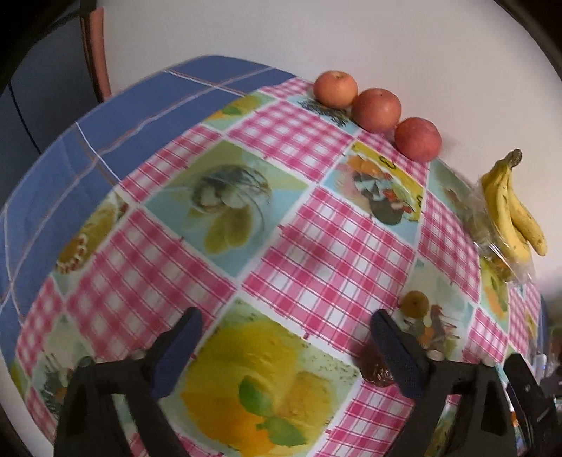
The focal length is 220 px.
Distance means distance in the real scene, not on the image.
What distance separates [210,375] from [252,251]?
10.1 cm

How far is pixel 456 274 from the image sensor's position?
19.3cm

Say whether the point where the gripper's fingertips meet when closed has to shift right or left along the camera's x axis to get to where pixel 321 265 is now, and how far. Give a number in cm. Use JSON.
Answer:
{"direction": "right", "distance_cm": 3.1}

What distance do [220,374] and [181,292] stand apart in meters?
0.07

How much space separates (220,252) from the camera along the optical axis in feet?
0.54

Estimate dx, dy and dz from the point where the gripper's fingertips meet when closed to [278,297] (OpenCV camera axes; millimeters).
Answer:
(-4, 3, 28)

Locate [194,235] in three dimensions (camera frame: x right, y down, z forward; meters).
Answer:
(-0.074, -0.010, 0.167)

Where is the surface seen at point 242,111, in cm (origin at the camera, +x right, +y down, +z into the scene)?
(-5.6, -18.1, 24.3)

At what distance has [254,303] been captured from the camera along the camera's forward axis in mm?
153

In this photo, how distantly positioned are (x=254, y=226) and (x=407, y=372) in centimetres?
15.2

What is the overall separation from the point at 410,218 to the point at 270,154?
0.556 feet

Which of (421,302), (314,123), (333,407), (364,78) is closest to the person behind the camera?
(333,407)

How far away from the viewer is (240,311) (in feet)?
0.49

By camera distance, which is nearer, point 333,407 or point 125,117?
point 333,407

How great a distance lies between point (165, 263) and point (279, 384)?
0.414 feet

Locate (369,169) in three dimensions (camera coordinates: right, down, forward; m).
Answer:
(0.102, -0.092, 0.232)

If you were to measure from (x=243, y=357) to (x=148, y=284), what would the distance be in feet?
0.30

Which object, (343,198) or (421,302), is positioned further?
(343,198)

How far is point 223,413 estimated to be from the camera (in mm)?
115

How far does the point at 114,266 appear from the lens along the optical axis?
0.14 m

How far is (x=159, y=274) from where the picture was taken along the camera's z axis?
0.15m

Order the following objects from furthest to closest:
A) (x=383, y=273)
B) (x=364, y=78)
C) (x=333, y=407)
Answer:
(x=364, y=78)
(x=383, y=273)
(x=333, y=407)

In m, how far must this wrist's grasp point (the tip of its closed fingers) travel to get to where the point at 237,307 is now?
0.04

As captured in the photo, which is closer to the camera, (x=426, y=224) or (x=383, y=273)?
(x=383, y=273)

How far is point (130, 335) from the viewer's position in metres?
0.12

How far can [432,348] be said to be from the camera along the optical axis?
0.522ft

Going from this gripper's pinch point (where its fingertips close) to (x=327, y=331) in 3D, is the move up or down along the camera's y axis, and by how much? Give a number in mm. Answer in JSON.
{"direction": "down", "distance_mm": 30}
